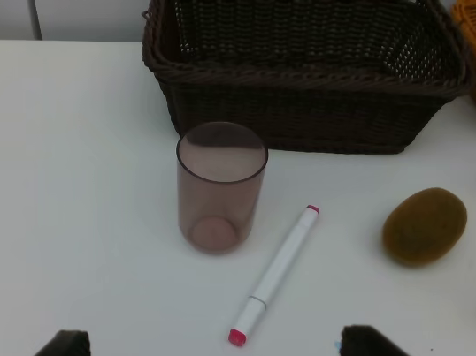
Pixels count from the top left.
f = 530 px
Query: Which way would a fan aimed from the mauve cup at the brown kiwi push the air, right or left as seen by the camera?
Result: Right
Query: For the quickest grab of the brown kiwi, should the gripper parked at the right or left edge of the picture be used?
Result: Right
